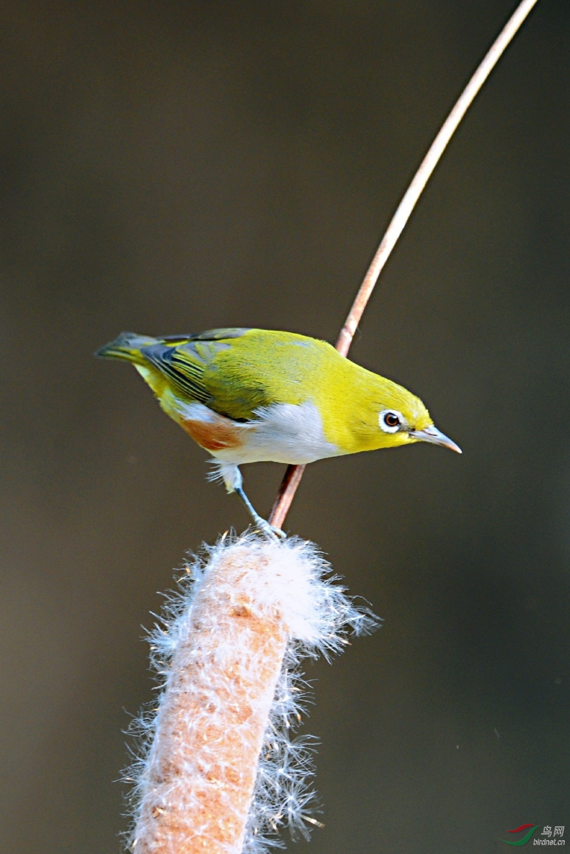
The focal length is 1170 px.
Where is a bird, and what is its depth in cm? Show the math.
Position in the image: (271, 400)
Edge pixels: (95, 354), (459, 448)
Size in the image = √((459 − 95)² + (448 − 354)²) = 376 px
True size ≈ 10.5 cm
Distance from the camera = focal length × true size ÷ size in the image = 1170 × 10.5 ÷ 376 = 32.7 cm
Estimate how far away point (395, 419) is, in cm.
30.3
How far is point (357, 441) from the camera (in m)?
0.309
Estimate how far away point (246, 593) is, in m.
0.287
